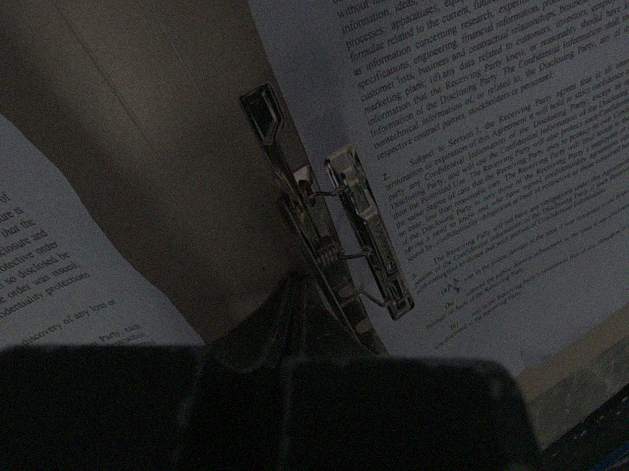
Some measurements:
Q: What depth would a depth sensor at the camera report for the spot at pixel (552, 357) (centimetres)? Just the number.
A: 22.7
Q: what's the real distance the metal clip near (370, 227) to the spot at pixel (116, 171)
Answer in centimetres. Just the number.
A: 8.2
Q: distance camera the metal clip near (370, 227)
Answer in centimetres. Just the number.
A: 12.8
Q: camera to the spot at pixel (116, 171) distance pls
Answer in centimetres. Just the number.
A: 11.7
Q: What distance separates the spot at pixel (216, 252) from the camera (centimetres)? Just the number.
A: 13.8
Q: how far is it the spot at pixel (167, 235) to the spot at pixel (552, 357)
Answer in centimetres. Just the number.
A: 22.7
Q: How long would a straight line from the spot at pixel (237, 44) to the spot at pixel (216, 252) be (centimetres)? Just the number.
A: 6.8
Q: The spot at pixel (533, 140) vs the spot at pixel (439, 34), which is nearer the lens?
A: spot at pixel (439, 34)
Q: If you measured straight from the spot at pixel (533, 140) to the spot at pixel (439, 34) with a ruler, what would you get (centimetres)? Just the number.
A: 6.4
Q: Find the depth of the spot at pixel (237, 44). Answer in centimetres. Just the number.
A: 11.4
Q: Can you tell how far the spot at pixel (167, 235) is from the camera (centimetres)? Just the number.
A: 13.0
